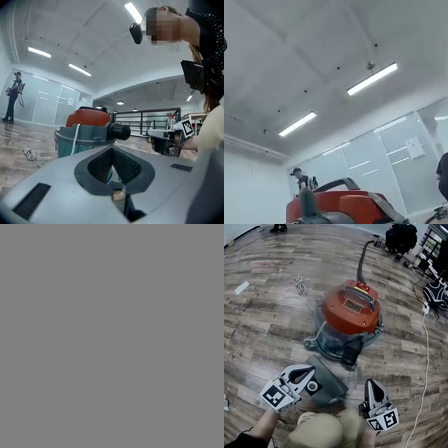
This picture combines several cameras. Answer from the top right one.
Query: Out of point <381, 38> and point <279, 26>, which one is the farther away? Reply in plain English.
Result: Comparing how far point <381, 38> and point <279, 26> are from the camera, the farther is point <381, 38>.
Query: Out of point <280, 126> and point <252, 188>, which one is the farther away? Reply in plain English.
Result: Comparing how far point <280, 126> and point <252, 188> are from the camera, the farther is point <280, 126>.
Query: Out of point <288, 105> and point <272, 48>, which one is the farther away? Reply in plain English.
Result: Comparing how far point <288, 105> and point <272, 48> are from the camera, the farther is point <288, 105>.
